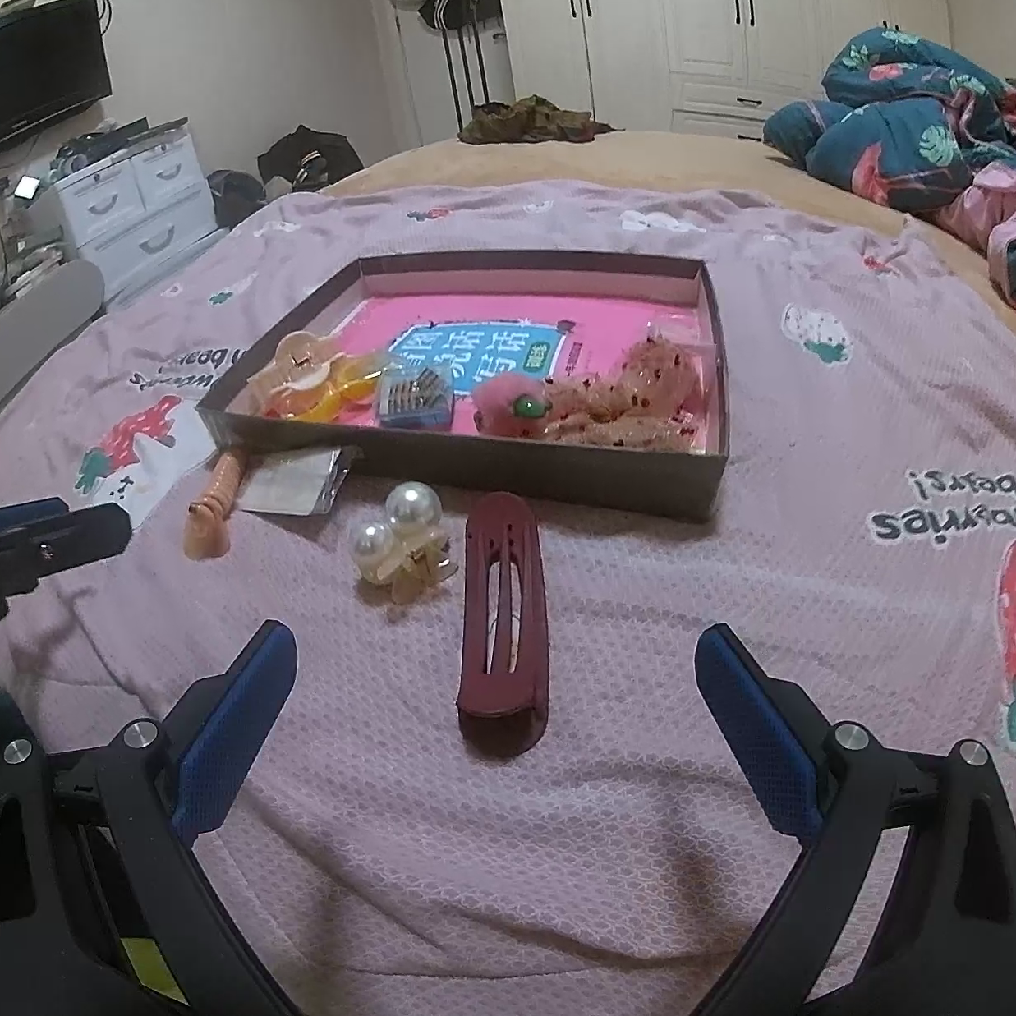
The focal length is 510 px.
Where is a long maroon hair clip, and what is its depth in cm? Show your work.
Pixel: (503, 609)
Endpoints: (463, 623), (548, 627)
Size in the image = √((548 - 463)² + (627 - 623)²) = 85 px
Real size ≈ 3.4 cm
Distance = focal length × real size / size in the image = 510 × 3.4 / 85 = 20.4 cm
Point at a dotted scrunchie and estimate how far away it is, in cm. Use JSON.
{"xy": [624, 399], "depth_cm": 24.5}
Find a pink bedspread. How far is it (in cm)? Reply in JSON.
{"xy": [788, 609], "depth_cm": 17.4}
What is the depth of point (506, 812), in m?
0.136
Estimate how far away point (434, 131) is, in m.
2.811
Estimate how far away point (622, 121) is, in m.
2.007
